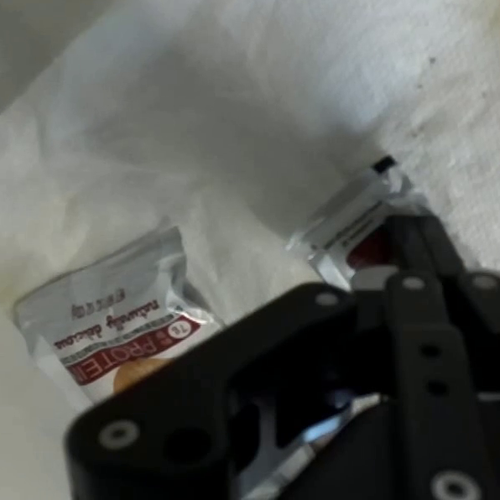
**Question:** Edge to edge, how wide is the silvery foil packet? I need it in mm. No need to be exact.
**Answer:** For the silvery foil packet, the width is 33 millimeters.

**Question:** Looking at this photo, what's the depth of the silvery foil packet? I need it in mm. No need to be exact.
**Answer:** The silvery foil packet sits 186 millimeters from the camera.

